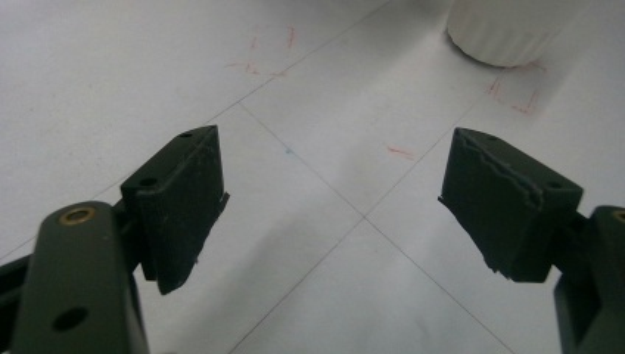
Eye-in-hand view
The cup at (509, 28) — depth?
roughly 16.9 centimeters

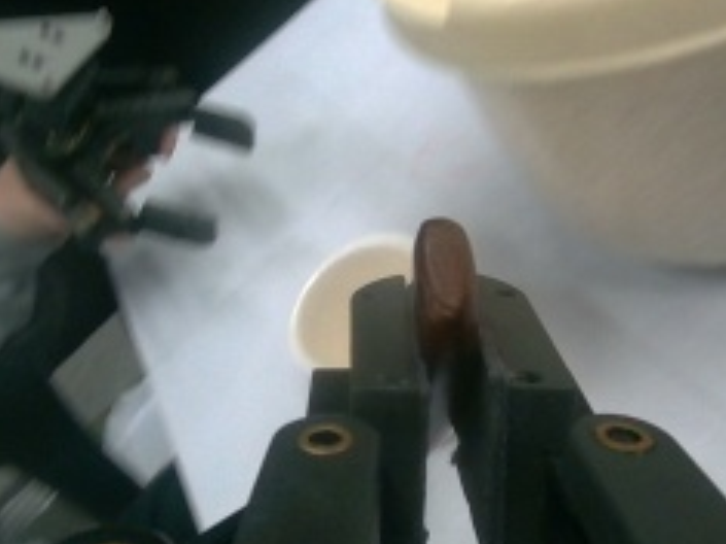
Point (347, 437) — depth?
roughly 7.1 centimeters

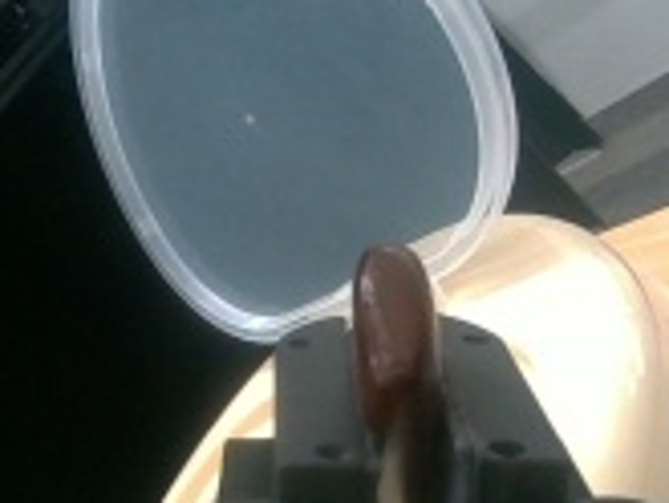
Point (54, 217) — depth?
roughly 129.2 centimeters

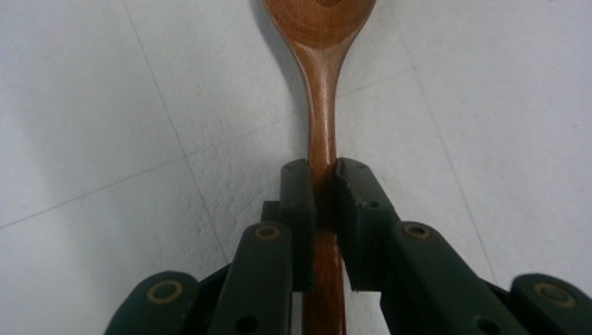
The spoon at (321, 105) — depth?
roughly 9.1 centimeters

